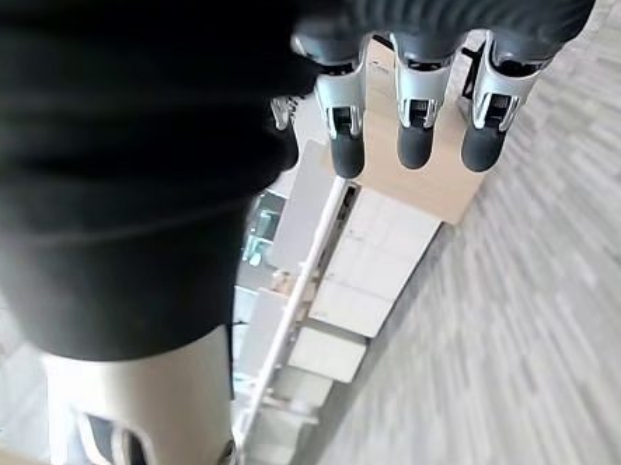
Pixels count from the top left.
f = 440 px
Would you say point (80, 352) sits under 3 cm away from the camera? No
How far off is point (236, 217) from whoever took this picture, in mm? 75 mm
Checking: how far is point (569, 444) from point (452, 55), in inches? 40.1 in
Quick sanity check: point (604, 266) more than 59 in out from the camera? No
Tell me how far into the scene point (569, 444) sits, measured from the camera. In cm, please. 86.7 cm
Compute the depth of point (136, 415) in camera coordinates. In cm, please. 8.3 cm
